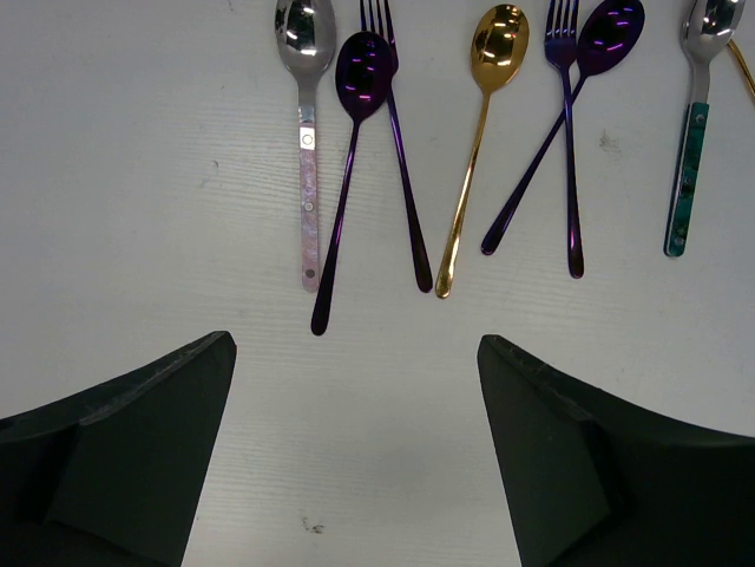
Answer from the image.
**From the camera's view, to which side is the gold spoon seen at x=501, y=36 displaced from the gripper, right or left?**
right

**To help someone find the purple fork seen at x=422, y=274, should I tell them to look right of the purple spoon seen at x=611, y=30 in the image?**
no

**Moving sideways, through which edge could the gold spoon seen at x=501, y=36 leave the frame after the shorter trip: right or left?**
right

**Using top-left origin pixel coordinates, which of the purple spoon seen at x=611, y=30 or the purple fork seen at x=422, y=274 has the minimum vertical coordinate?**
the purple spoon

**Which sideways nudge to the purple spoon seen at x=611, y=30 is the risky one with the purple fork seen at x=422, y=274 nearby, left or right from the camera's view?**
left

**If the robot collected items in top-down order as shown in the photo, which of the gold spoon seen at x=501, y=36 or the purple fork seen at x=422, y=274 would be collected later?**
the purple fork

